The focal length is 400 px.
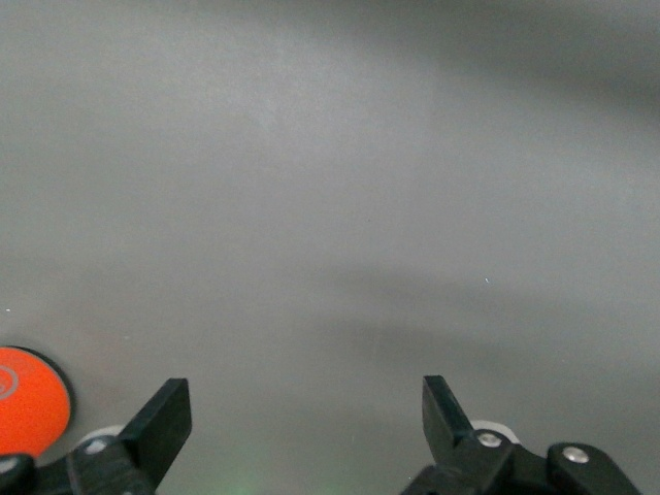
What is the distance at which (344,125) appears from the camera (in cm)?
53.7

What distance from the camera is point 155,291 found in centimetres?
59.6

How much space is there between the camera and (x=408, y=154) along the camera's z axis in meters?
0.54

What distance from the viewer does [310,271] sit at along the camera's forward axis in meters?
0.58

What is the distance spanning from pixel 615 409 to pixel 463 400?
0.769 feet

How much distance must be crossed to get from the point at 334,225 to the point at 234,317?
8.09 inches

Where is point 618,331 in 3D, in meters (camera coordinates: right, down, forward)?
(0.422, 0.118, 0.587)

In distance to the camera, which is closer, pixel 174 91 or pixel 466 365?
pixel 174 91

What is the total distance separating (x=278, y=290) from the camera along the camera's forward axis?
59.0cm

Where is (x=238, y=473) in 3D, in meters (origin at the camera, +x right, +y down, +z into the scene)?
(-0.157, 0.369, 0.660)

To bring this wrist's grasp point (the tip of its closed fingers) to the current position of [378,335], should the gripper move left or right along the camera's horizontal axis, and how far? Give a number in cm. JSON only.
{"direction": "right", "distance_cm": 7.9}

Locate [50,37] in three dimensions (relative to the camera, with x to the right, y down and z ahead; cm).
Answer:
(-37.5, -28.4, 52.6)

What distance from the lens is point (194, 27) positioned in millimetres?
518

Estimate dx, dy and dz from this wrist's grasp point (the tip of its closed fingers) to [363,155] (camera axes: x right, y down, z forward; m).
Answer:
(0.052, -0.194, 0.380)

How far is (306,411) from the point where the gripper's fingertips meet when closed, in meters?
0.51

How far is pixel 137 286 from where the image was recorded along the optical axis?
59.6 centimetres

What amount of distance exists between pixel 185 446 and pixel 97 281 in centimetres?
30.2

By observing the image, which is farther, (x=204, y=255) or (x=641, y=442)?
(x=641, y=442)

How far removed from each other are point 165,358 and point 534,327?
56.4 cm

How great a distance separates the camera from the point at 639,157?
0.53 metres

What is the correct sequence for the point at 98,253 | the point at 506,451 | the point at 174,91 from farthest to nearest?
the point at 98,253 > the point at 174,91 > the point at 506,451

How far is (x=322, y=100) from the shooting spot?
0.53m

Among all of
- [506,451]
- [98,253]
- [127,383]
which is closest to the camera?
[506,451]

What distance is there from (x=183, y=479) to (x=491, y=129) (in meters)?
0.73

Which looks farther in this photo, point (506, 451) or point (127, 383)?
point (127, 383)

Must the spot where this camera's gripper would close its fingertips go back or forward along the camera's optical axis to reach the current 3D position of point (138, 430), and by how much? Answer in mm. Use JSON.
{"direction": "back", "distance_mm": 49}

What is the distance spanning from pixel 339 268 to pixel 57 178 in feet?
1.39
